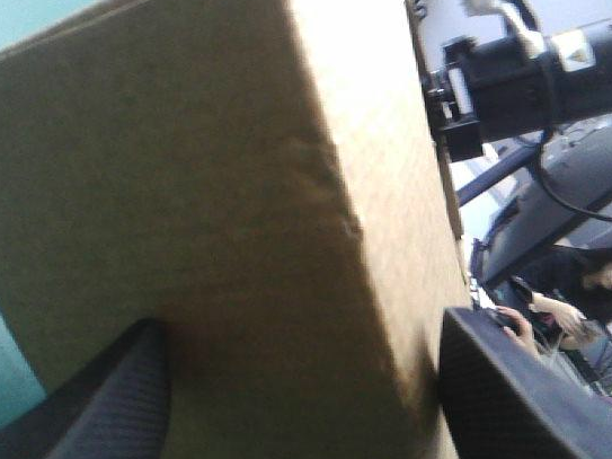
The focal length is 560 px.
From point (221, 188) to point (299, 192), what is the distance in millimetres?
15

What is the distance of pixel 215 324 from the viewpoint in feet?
0.371

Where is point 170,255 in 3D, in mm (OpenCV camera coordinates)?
(-27, 5, 109)

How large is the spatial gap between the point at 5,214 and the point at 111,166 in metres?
0.032

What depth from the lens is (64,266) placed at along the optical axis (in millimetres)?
120

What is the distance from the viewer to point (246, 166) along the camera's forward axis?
96mm

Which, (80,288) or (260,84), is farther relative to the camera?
(80,288)

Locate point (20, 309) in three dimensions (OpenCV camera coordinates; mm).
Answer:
(-66, 19, 130)

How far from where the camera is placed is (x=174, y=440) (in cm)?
13.2

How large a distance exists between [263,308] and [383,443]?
0.117ft

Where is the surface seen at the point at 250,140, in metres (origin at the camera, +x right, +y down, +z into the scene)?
(-0.009, -0.015, 0.094)

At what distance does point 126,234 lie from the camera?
0.364 ft

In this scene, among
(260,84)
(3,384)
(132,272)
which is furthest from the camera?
(3,384)

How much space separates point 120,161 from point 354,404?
6.5 centimetres

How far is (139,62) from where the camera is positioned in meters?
0.094

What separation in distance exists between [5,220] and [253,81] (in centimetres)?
6.8

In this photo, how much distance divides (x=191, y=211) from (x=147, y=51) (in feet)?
0.096

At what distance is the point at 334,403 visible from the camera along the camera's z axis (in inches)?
4.40

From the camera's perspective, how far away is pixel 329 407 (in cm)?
11.2

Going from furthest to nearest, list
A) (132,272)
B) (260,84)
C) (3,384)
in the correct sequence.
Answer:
(3,384)
(132,272)
(260,84)

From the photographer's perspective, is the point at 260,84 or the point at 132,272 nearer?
the point at 260,84

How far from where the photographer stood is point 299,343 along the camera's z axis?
0.108 metres

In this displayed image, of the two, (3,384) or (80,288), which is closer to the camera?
(80,288)
